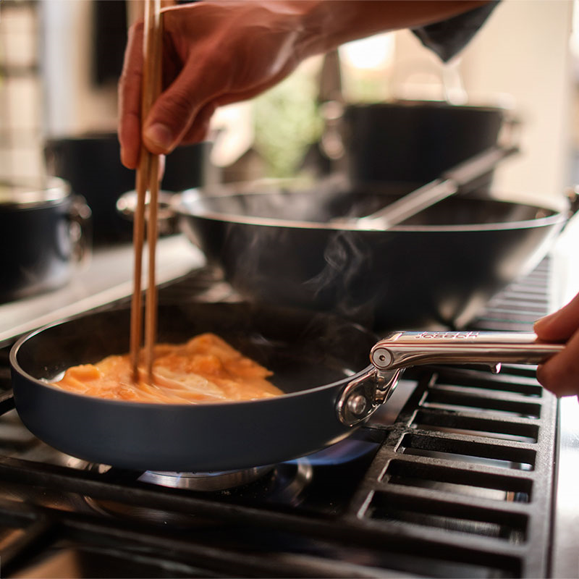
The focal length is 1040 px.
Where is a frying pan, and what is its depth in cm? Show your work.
Position in the image: (231, 428)
Edges: (19, 407), (557, 350)
Apparent size = sqrt((557 - 19)^2 + (407 - 350)^2) = 541 px
Actual size ≈ 31.8 cm
Depth = focal length * actual size / apparent size = 1040 * 31.8 / 541 = 61.1 cm
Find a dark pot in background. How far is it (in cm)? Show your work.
Position in the image: (117, 179)
Edges: (49, 172), (207, 176)
Apparent size = sqrt((207 - 49)^2 + (176 - 172)^2) = 158 px
Actual size ≈ 18.1 cm
Depth = focal length * actual size / apparent size = 1040 * 18.1 / 158 = 119.1 cm
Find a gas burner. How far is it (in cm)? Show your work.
Position in the image: (217, 486)
Edges: (89, 506), (313, 475)
Apparent size = sqrt((313 - 89)^2 + (506 - 475)^2) = 226 px
Actual size ≈ 14.1 cm
Depth = focal length * actual size / apparent size = 1040 * 14.1 / 226 = 64.9 cm
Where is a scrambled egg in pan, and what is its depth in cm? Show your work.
Position in the image: (176, 374)
Edges: (52, 383), (269, 372)
Apparent size = sqrt((269 - 52)^2 + (383 - 372)^2) = 217 px
Actual size ≈ 15.1 cm
Depth = focal length * actual size / apparent size = 1040 * 15.1 / 217 = 72.4 cm
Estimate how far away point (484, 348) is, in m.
0.601
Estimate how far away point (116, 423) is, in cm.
58.1
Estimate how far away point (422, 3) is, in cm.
85.6
